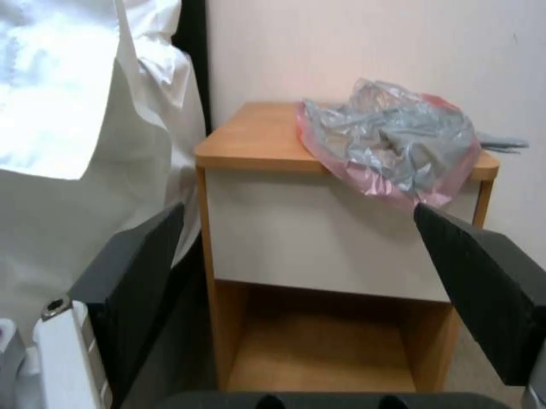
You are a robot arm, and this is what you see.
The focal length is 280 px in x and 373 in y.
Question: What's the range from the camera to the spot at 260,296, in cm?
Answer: ~72cm

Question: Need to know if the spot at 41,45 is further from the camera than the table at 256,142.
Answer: nope

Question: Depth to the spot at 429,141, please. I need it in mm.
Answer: ~313mm

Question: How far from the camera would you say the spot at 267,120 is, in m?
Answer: ~0.52m

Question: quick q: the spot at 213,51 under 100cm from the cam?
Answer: yep

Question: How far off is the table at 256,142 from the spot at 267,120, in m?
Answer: ~0.13m

